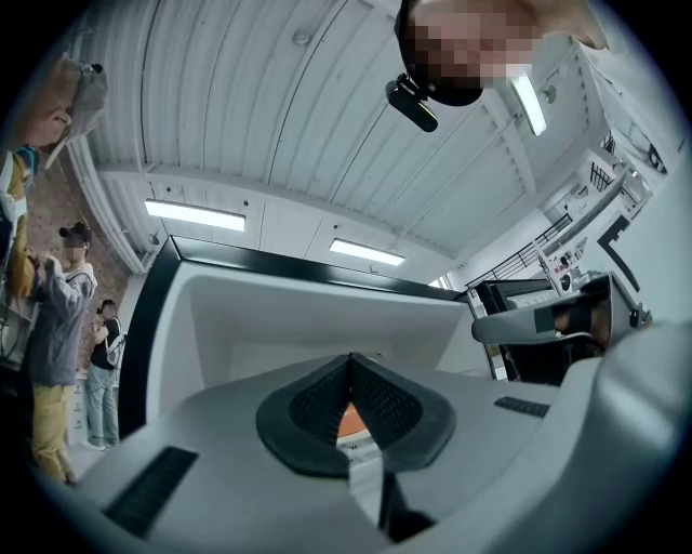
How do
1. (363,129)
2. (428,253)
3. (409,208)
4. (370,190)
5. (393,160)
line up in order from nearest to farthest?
(363,129) < (393,160) < (370,190) < (409,208) < (428,253)

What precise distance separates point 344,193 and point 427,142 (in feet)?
3.471

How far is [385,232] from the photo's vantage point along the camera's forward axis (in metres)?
2.087

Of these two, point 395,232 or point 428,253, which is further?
point 428,253

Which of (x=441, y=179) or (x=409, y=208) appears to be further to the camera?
(x=409, y=208)

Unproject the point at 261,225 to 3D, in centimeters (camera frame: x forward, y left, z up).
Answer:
(195.0, 112.9, 67.1)

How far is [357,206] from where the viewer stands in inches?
75.60

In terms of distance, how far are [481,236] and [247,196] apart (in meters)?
3.820

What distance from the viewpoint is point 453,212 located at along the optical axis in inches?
83.06

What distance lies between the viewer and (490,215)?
7.173ft

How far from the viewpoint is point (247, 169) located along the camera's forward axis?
131.4 cm

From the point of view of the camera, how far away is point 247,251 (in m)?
0.113

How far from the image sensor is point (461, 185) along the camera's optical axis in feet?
5.641

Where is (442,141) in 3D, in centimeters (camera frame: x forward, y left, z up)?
(127.2, -100.3, 142.3)

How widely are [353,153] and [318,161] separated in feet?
1.148

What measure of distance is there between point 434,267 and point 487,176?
217.2cm

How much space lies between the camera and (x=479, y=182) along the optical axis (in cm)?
166.3
